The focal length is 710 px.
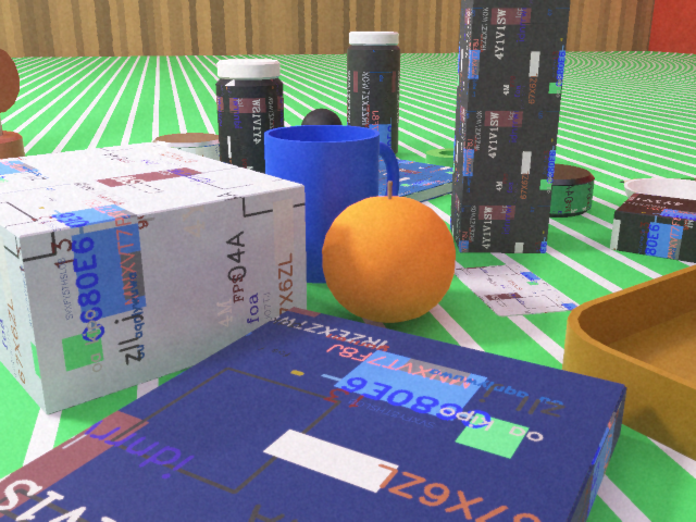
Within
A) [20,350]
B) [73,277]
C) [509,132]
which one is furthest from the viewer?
[509,132]

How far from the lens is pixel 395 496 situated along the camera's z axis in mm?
228

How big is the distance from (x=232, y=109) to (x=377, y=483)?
1.504ft

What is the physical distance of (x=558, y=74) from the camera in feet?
1.630

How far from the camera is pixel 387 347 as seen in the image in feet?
1.089

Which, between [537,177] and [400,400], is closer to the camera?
[400,400]

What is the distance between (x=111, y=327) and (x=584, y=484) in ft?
0.703

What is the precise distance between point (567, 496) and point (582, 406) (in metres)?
0.061

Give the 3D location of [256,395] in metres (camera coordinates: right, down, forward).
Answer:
(-0.038, 0.055, 0.289)

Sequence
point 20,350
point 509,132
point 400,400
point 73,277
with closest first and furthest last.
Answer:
point 400,400, point 73,277, point 20,350, point 509,132

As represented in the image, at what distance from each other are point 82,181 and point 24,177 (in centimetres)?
3.6

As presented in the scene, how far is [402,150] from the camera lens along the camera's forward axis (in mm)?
960

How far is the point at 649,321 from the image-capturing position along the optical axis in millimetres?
402

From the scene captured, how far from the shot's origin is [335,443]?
0.257m

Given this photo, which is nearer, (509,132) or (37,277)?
(37,277)

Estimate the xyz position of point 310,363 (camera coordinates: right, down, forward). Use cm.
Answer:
(-1.7, 4.6, 31.6)

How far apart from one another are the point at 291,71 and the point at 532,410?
7.367 feet

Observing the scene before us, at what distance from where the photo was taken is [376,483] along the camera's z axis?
23.5 cm

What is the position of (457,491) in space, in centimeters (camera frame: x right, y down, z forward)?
(3.6, 7.5, 23.1)

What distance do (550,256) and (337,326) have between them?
9.57 inches

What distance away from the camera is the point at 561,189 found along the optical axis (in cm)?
62.5

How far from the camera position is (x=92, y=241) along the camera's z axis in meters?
0.312
